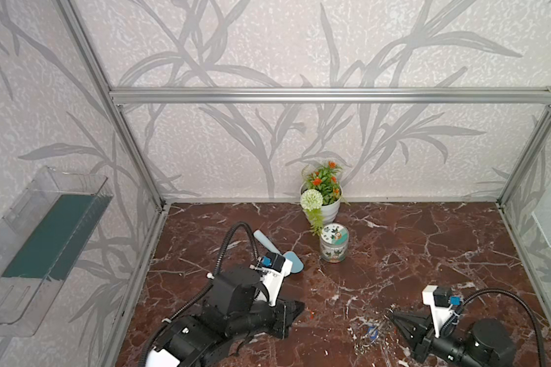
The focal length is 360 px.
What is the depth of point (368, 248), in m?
1.121
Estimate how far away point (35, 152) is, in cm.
74.1
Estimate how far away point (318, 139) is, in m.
1.108
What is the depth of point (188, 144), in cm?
111.1
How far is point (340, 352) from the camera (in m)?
0.902
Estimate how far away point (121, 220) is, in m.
1.076
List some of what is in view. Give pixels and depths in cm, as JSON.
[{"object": "potted plant orange flowers", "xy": [321, 192], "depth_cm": 106.5}]
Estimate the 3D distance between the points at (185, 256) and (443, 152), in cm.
86.4
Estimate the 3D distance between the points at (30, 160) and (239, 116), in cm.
50.6
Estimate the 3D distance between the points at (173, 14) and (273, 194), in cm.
60.0
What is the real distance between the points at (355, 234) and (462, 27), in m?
0.616
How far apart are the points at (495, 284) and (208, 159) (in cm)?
94.6
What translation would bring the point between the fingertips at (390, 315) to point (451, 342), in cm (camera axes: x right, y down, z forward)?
9.9, 3.2, -8.1
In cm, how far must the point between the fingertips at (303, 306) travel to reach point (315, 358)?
23.2
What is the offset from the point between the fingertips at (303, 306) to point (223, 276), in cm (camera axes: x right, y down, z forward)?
-11.4, -8.3, -18.6
